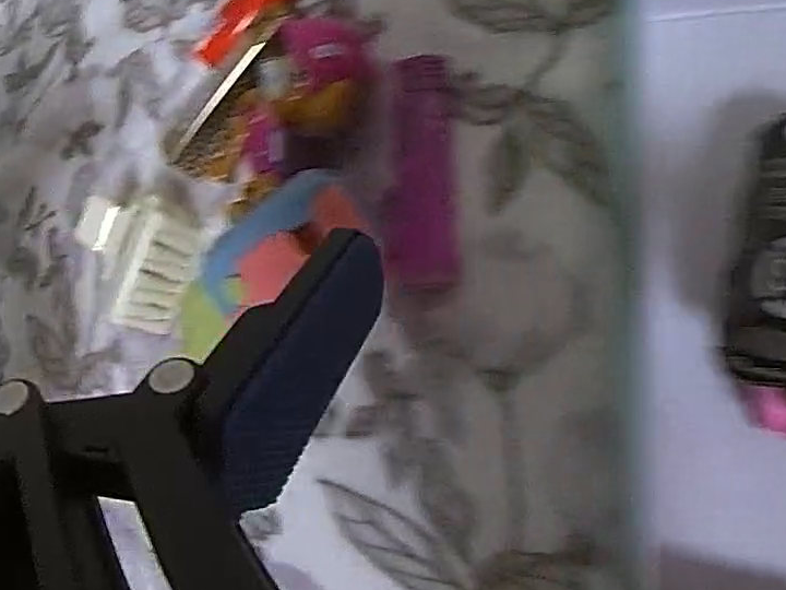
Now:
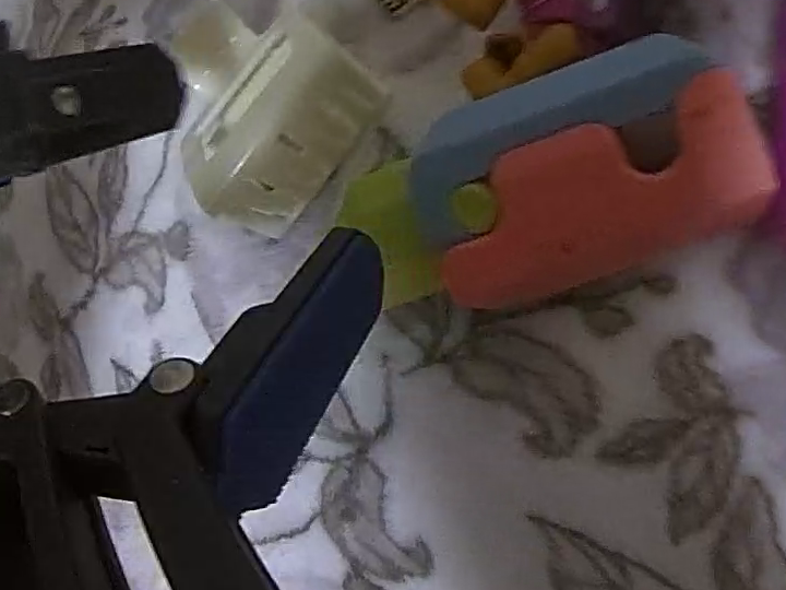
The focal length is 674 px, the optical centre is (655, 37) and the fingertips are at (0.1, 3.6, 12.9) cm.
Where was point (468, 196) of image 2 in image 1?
[232, 285]
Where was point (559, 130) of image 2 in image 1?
[265, 238]
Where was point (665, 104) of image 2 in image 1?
[312, 213]
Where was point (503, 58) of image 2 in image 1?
[250, 196]
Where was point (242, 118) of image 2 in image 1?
[125, 264]
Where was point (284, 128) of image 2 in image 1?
[145, 264]
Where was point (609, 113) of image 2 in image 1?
[286, 224]
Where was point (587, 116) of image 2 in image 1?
[277, 228]
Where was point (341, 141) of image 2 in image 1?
[185, 266]
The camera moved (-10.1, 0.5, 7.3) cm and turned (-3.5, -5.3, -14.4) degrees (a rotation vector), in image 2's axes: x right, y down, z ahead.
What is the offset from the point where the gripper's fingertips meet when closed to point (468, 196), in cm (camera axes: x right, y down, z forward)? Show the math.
In image 1: (232, 285)
Lens distortion: too large to triangulate
Depth by eye ≈ 12.5 cm
Right of the camera ≈ -3.6 cm
Down from the camera ≈ 3.1 cm
Offset = (right, down, depth) - fingertips = (-3.6, 3.1, 12.5) - (0.1, 3.6, 12.9) = (-3.7, -0.5, -0.4) cm
Between the fingers? maybe
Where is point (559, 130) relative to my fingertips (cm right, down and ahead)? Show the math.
In image 1: (265, 238)
Lens distortion: too large to triangulate
Depth by eye ≈ 12.6 cm
Right of the camera = (x - centre x) · depth / focal length = (559 - 655) · 12.6 / 674 = -1.8 cm
Down from the camera = (y - centre y) · depth / focal length = (130 - 37) · 12.6 / 674 = 1.7 cm
Offset = (right, down, depth) - fingertips = (-1.8, 1.7, 12.6) - (0.1, 3.6, 12.9) = (-1.9, -1.9, -0.3) cm
Between the fingers? no
